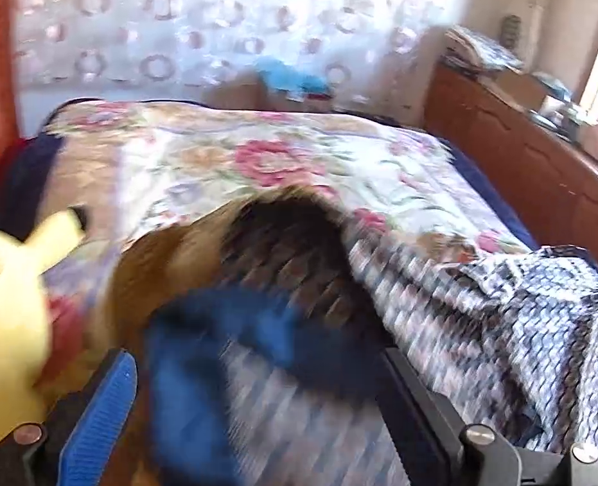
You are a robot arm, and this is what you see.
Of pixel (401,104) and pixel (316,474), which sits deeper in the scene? Pixel (401,104)
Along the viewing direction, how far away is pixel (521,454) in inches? 2.7 inches
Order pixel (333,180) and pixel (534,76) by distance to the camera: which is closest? Pixel (333,180)
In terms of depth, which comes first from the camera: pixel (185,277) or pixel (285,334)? Pixel (285,334)
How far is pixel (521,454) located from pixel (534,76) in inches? 90.8 inches
